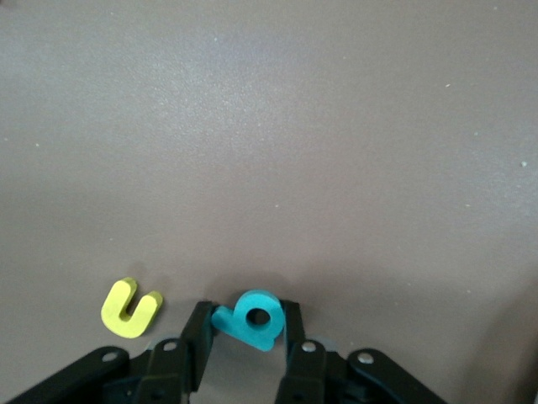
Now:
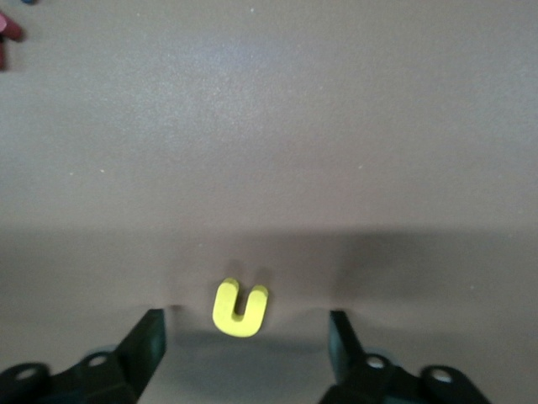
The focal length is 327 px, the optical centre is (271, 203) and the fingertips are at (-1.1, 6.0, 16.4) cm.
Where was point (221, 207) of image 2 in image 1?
[140, 208]
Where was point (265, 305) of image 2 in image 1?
[154, 311]
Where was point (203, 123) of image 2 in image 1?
[145, 127]
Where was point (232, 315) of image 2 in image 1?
[120, 314]
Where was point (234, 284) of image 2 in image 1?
[130, 285]
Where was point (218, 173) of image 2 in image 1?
[146, 176]
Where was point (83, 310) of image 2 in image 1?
out of view
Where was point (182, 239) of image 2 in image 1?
[96, 229]
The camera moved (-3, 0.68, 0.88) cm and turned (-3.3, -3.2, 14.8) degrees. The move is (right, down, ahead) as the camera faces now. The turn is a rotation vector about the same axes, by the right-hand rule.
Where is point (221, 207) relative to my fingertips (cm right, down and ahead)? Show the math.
In image 1: (140, 208)
Lens distortion: small
With the camera's turn undone = (140, 208) rotated by (3.3, 3.2, -14.8) degrees = (164, 220)
Disparity in x = 164 - 221 = -57 px
Pixels from centre = 164 - 271 = -107 px
Depth = (focal length × move right - pixels from centre × move ahead) / disparity = (327 × (-3) - (-107) × 0.88) / (-57) = (-981 - (-94.16)) / (-57) = -886.84 / (-57) = 15.6 cm
Right of the camera = (x - centre x) × depth / focal length = (221 - 271) × 15.6 / 327 = -2.4 cm
Down from the camera = (y - centre y) × depth / focal length = (207 - 203) × 15.6 / 327 = 0.2 cm
From the fingertips = (right, down, depth) - fingertips = (-2.4, 0.2, 15.6) - (-1.1, 6.0, 16.4) = (-1.3, -5.8, -0.8) cm
Between the fingers? no
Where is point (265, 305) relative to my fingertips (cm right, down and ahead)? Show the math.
In image 1: (154, 311)
Lens distortion: small
With the camera's turn undone = (154, 311) rotated by (3.3, 3.2, -14.8) degrees = (204, 312)
Disparity in x = 204 - 265 = -61 px
Pixels from centre = 204 - 271 = -67 px
Depth = (focal length × move right - pixels from centre × move ahead) / disparity = (327 × (-3) - (-67) × 0.88) / (-61) = (-981 - (-58.96)) / (-61) = -922.04 / (-61) = 15.1 cm
Right of the camera = (x - centre x) × depth / focal length = (265 - 271) × 15.1 / 327 = -0.3 cm
Down from the camera = (y - centre y) × depth / focal length = (305 - 203) × 15.1 / 327 = 4.7 cm
From the fingertips = (right, down, depth) - fingertips = (-0.3, 4.7, 15.1) - (-1.1, 6.0, 16.4) = (0.8, -1.3, -1.3) cm
Between the fingers? maybe
